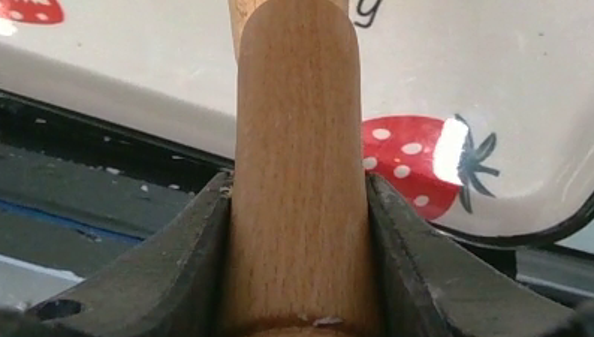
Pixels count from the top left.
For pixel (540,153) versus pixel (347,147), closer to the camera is pixel (347,147).
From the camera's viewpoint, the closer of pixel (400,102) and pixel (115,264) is pixel (115,264).
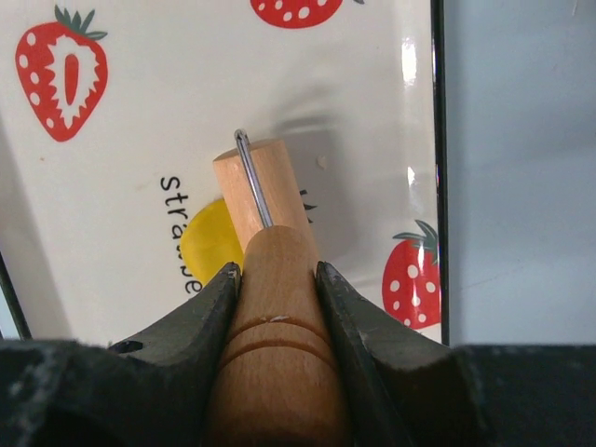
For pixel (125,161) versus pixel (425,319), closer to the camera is pixel (125,161).
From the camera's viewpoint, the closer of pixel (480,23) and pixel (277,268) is pixel (277,268).
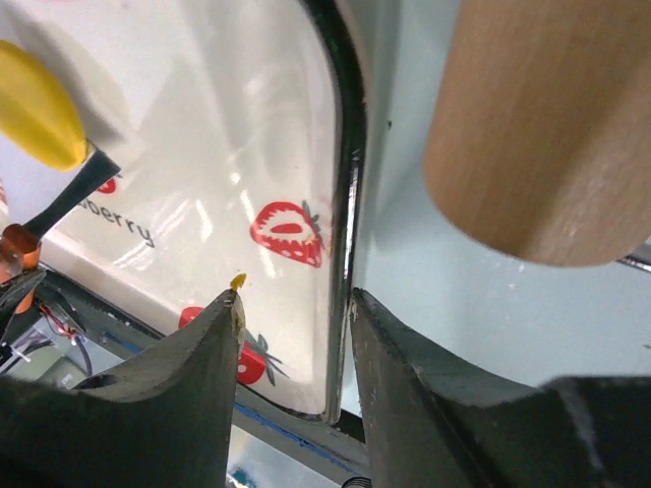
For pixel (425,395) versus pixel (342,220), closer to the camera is pixel (425,395).
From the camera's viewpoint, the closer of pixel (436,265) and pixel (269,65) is pixel (269,65).
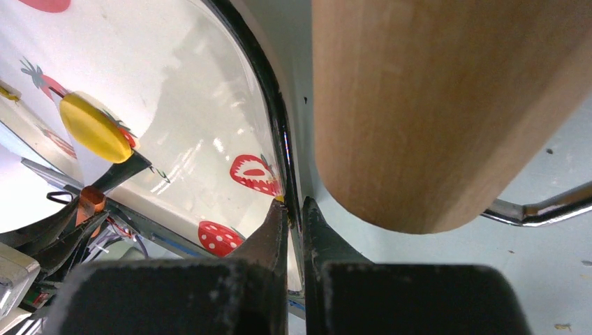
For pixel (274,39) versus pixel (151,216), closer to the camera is pixel (274,39).
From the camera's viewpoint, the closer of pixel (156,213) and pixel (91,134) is pixel (91,134).
